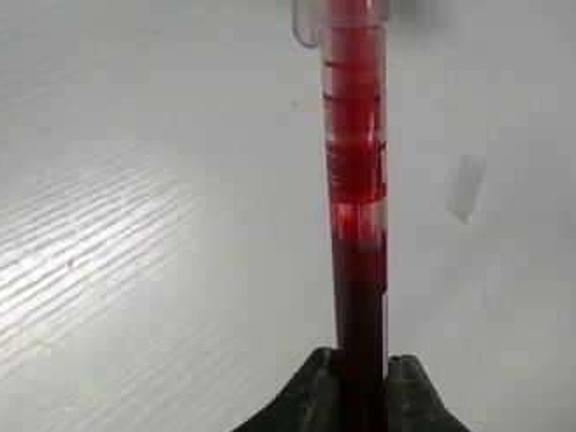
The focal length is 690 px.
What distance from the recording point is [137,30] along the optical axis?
0.35 m

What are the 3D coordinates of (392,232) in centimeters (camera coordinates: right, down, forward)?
(5.5, 0.9, 35.8)

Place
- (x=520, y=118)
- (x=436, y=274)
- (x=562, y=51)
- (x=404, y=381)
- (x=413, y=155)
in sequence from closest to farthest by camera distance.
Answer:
(x=404, y=381) < (x=436, y=274) < (x=413, y=155) < (x=520, y=118) < (x=562, y=51)

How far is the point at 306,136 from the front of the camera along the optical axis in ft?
1.19

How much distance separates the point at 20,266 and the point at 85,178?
47mm

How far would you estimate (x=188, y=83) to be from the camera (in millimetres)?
348

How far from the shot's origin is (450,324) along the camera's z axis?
13.58 inches

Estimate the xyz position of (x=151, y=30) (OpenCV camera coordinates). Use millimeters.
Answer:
(-64, -88, 354)

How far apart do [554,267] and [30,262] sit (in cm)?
28.4

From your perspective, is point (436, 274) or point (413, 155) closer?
point (436, 274)

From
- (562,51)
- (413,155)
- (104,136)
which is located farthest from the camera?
(562,51)

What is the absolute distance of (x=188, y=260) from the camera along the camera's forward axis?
304mm

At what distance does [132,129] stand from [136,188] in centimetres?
3.0

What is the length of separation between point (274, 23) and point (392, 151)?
0.09 meters

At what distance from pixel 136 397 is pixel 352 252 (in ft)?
0.58

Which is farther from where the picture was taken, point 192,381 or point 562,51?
point 562,51

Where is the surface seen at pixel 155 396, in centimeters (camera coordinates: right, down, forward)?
(-5.1, 7.0, 27.1)

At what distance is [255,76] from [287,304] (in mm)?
125

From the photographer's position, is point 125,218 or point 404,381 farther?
point 125,218

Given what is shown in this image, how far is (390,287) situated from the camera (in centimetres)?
34.1

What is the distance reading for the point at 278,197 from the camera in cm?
33.8

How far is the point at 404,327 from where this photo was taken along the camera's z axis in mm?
333

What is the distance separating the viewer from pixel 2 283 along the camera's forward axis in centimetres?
26.9
